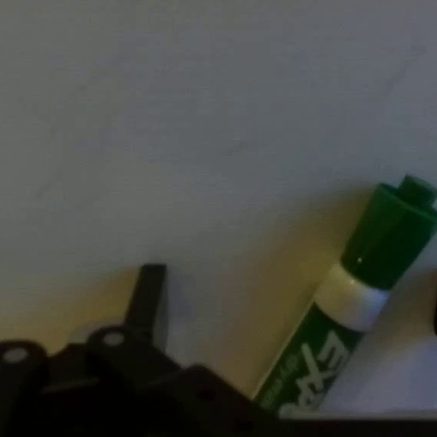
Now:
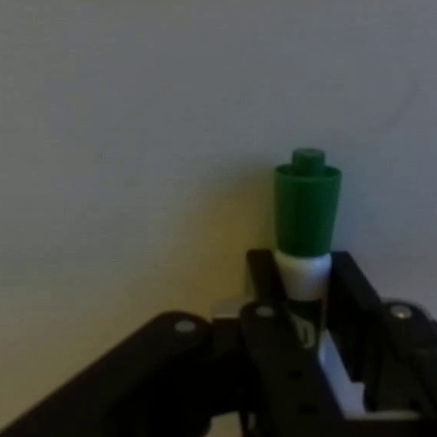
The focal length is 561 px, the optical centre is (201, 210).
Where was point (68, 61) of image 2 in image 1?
[10, 17]
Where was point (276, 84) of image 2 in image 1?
[258, 44]
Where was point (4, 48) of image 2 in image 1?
out of view
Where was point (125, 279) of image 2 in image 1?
[88, 270]
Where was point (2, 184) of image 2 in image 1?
out of view
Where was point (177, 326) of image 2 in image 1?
on the gripper
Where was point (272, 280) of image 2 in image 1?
on the gripper
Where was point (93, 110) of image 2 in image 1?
[43, 76]
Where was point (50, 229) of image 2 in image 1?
out of view
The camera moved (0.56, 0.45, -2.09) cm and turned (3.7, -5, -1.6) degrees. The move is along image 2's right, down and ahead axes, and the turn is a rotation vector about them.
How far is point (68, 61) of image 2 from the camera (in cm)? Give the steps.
Match in image 1: (10, 17)
Lens distortion: small
With the camera's turn undone = (10, 17) rotated by (-3.7, 5, 1.6) degrees = (71, 57)
Shift in y = 57 − 61 = -4 px, too small to triangulate
Depth ≈ 16.1 cm
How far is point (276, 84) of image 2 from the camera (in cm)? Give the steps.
Match in image 1: (258, 44)
Lens distortion: small
With the camera's turn undone = (258, 44) rotated by (-3.7, 5, 1.6) degrees = (311, 83)
Shift in x = 311 − 276 = 35 px
Pixels from centre = 311 − 201 = 110 px
Depth = (focal length × move right − pixels from centre × move ahead) ÷ shift = (561 × 0.56 − 110 × (-2.09)) ÷ 35 = (314.16 − (-229.9)) ÷ 35 = 544.06 ÷ 35 = 15.5 cm
